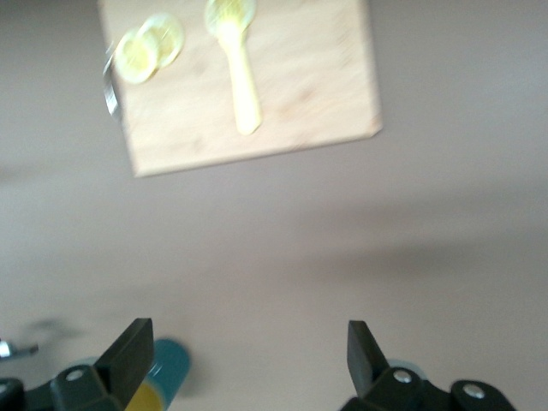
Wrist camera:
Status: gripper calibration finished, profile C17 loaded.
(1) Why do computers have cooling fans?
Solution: Fans carry heat away from parts such as the processor so they don't overheat.
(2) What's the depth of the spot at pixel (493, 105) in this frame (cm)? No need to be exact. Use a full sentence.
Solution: From where the picture was taken, the spot at pixel (493, 105) is about 40 cm away.
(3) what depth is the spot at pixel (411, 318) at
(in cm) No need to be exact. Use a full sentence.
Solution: The camera is separated from the spot at pixel (411, 318) by 46 cm.
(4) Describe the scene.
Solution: A pale wooden board lies on a plain grey surface, with two lemon-like slices and a pale yellow utensil on it. Two black gripper fingers reach in from the bottom edge. A blue and yellow cylindrical object is partly hidden behind the left finger.
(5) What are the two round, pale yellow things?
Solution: Lemon slices, by the look of them
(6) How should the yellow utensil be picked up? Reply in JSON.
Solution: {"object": "yellow utensil", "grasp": "close the fingers across the handle", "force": "gentle", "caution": "avoid disturbing other items on the board"}
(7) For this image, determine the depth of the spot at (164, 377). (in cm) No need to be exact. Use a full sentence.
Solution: The spot at (164, 377) has a depth from the camera of 45 cm.
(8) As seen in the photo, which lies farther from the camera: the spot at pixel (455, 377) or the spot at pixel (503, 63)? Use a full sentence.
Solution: Of the two, the spot at pixel (455, 377) and the spot at pixel (503, 63), the farther is the spot at pixel (455, 377).
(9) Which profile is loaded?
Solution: Profile C17
